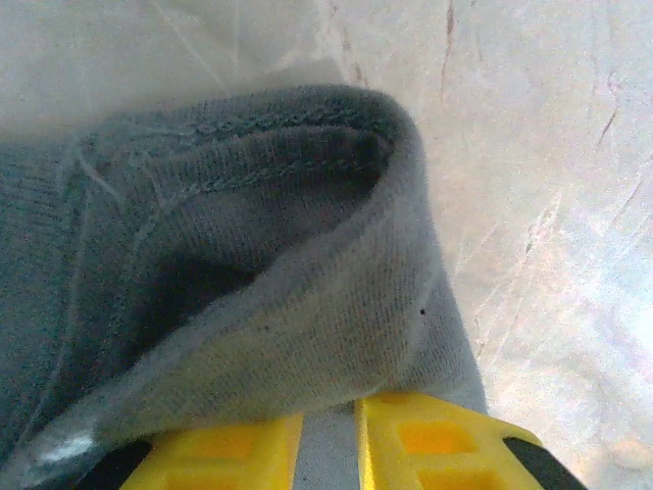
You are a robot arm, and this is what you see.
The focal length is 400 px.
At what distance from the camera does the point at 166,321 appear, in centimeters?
6.5 cm, roughly.
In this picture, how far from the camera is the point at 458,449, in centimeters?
It's roughly 6.3 cm from the lens.
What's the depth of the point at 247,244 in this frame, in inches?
Maybe 2.4 in.
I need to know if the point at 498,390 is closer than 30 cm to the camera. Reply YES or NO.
YES
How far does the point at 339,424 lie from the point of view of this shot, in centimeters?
I'd say 8.9 cm.
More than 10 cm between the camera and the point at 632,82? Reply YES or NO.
NO
